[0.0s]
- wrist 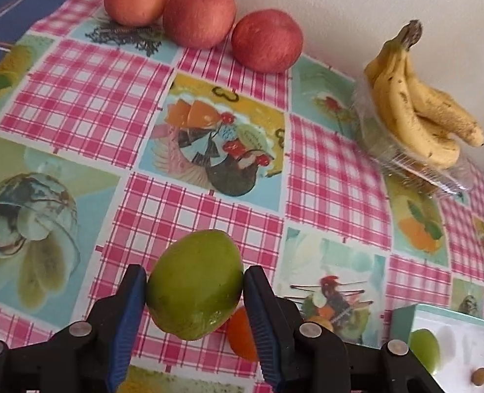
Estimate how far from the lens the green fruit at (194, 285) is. 0.104m
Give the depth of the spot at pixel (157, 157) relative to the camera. 0.216m
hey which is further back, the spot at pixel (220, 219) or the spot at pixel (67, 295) the spot at pixel (220, 219)
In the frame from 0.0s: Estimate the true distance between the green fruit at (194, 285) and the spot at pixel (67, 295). 0.108m
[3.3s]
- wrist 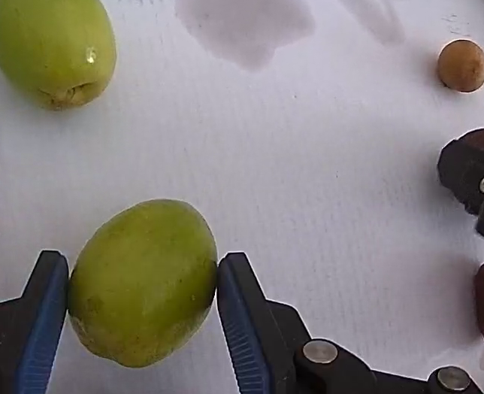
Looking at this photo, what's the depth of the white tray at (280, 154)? 0.169m
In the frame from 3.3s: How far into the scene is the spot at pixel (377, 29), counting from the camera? 0.200m
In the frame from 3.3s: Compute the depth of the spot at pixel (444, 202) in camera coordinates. 0.192m
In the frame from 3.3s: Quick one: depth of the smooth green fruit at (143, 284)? 0.105m
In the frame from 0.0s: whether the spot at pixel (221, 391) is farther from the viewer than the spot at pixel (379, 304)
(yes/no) no
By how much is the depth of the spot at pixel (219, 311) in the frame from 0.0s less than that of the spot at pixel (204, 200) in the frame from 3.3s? 0.049m
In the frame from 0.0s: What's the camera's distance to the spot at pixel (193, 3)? 0.247m
